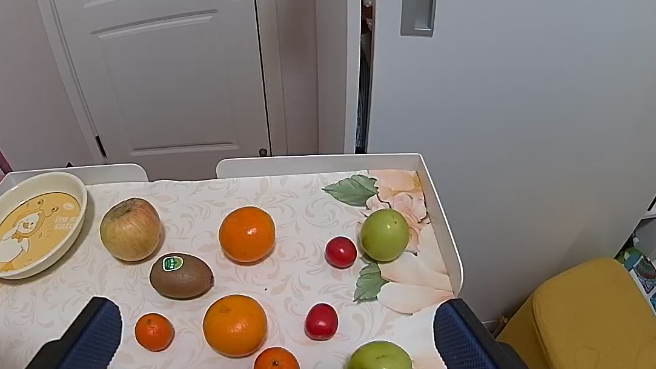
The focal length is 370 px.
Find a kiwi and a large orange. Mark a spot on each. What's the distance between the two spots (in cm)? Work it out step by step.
Kiwi: pixel (181, 277), depth ≈ 35.0 cm
Large orange: pixel (235, 323), depth ≈ 29.8 cm
Difference across the image ≈ 6.5 cm
Depth difference = 35.0 - 29.8 = 5.2 cm
Straight-line distance = sqrt(difference across the image^2 + depth difference^2) = sqrt(6.5^2 + 5.2^2) = 8.3 cm
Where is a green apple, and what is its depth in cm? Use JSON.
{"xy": [380, 367], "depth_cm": 25.3}
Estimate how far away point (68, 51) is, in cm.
119.9
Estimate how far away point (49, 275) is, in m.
0.39
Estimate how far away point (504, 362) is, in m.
0.07
